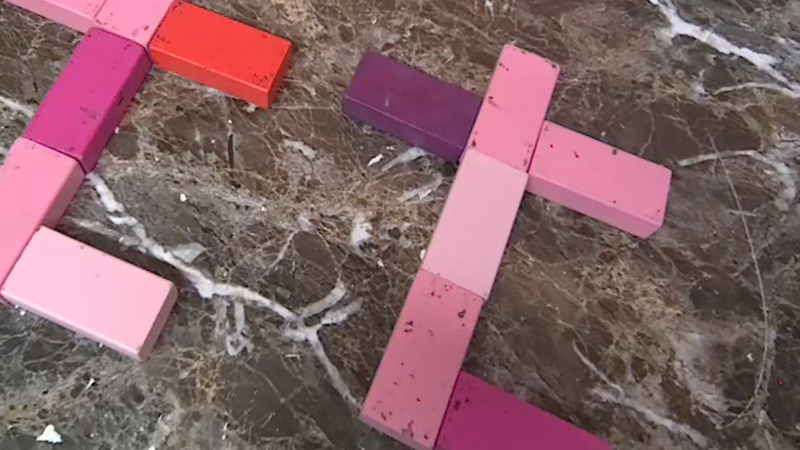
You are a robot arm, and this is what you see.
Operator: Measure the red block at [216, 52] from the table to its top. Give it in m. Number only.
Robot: 0.015
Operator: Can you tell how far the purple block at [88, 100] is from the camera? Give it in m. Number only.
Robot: 0.280
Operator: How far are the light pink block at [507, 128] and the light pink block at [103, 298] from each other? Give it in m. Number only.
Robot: 0.187
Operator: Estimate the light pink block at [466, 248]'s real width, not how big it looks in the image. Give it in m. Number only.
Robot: 0.030
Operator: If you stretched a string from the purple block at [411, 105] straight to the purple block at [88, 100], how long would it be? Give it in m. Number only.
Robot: 0.144
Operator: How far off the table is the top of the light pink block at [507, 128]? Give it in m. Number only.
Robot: 0.015
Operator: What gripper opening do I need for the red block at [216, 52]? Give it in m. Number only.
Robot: 0.033
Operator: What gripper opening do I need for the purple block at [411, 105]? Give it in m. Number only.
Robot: 0.032
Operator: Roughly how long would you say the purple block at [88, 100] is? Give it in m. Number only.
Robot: 0.058
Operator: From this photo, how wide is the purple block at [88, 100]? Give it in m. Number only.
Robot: 0.032
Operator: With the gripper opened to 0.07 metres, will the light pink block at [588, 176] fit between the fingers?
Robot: Yes
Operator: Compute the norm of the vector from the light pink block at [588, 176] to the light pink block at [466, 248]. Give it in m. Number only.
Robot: 0.067
